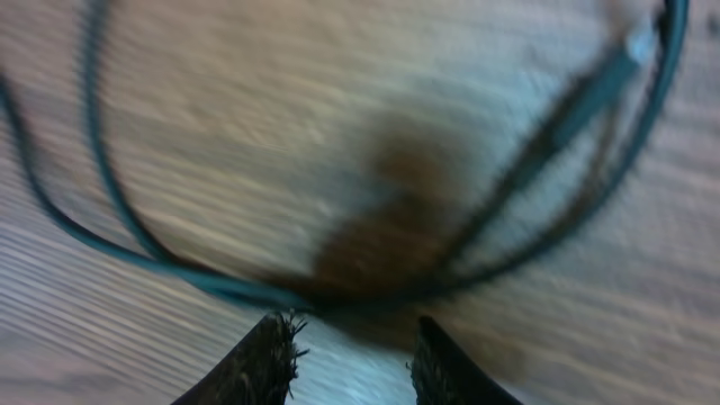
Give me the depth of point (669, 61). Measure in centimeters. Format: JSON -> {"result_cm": 8.9}
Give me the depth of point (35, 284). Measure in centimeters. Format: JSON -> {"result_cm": 13.3}
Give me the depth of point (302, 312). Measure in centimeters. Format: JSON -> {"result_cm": 11.3}
